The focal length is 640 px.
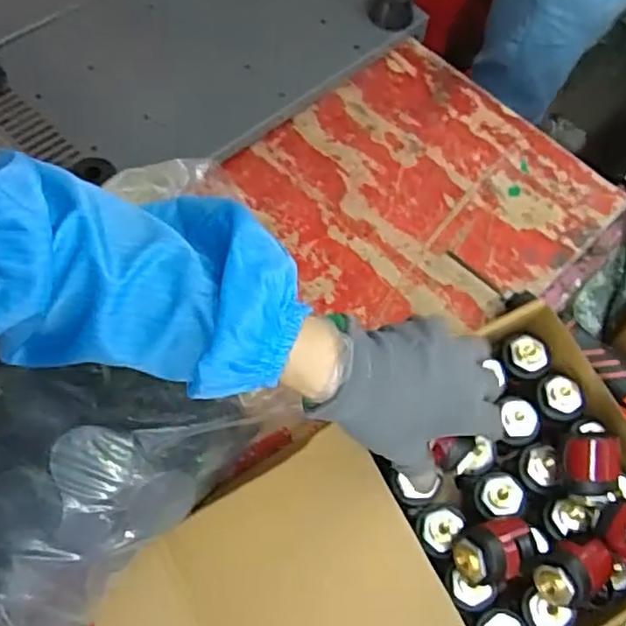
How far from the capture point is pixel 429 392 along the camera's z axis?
37.8 cm

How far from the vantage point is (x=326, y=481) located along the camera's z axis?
51.0 centimetres

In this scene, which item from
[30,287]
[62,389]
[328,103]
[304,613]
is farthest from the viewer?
[328,103]

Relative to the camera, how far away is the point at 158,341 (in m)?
0.358

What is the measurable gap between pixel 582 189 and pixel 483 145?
113mm

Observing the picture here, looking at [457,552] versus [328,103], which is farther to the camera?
[328,103]

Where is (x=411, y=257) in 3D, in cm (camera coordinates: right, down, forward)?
(9.9, -5.0, 63.4)

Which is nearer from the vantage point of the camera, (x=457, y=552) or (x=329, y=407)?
(x=329, y=407)

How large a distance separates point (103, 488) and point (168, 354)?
0.109m

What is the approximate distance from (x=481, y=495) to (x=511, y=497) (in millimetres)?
24

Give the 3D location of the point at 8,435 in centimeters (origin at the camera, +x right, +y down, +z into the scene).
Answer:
(-19.1, 7.9, 40.3)

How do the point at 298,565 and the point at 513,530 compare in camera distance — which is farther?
the point at 298,565

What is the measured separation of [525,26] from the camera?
35.92 inches

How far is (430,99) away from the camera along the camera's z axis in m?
0.728

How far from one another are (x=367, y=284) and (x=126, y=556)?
1.088ft

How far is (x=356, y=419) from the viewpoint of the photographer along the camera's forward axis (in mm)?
367

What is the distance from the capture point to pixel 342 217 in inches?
25.78

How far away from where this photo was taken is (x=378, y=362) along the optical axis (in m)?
0.366

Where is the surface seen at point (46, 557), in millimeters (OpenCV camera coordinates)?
(-168, 156, 394)

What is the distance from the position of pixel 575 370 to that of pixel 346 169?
1.020 feet

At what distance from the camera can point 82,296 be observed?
347mm

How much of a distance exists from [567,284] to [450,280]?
123 mm

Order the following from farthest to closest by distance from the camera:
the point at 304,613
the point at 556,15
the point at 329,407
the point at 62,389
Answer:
1. the point at 556,15
2. the point at 304,613
3. the point at 62,389
4. the point at 329,407
